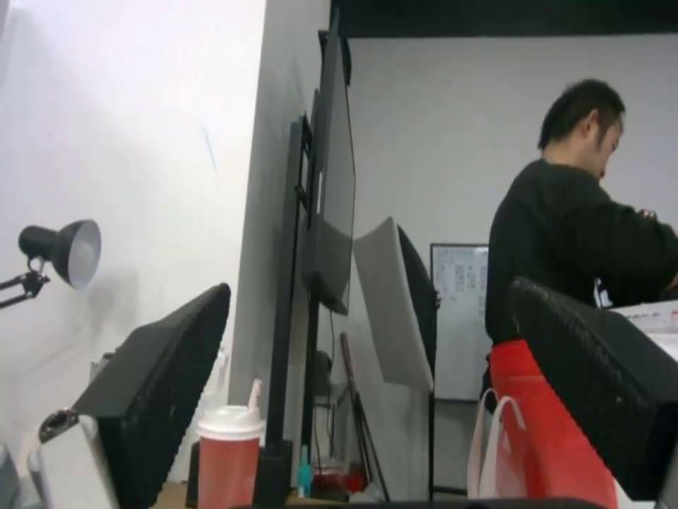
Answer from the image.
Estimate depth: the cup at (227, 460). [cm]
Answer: 43.0
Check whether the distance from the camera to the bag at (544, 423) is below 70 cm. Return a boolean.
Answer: true
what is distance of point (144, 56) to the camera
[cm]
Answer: 103.3
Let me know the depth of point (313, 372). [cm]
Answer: 148.8
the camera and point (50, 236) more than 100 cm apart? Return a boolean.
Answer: false
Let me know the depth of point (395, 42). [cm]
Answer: 352.5
